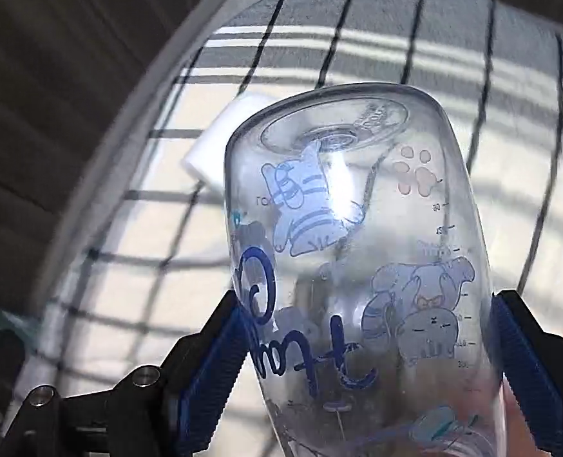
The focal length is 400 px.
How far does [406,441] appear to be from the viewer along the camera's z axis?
2.97 inches

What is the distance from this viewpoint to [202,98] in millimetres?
317

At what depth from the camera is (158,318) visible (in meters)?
0.276

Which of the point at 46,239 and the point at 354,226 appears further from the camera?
the point at 46,239

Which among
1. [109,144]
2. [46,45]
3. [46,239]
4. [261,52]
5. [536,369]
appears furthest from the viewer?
[109,144]

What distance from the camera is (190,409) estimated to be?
0.076 m

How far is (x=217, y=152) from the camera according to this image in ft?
0.716

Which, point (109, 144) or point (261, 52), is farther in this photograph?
point (109, 144)

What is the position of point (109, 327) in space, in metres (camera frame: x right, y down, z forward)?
(-0.138, 0.079, 0.288)

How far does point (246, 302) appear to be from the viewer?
9.5cm

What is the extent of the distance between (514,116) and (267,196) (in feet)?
0.770

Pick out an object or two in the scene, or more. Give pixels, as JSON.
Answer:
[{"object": "clear plastic cup", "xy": [359, 266]}]

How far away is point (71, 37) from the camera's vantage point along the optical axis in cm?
66.5

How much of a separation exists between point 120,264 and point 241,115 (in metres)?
0.159

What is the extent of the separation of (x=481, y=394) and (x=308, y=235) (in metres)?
0.056

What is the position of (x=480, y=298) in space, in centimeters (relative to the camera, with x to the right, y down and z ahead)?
(4.7, 1.8, 8.6)

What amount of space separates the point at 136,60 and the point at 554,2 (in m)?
0.953

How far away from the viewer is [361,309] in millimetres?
77
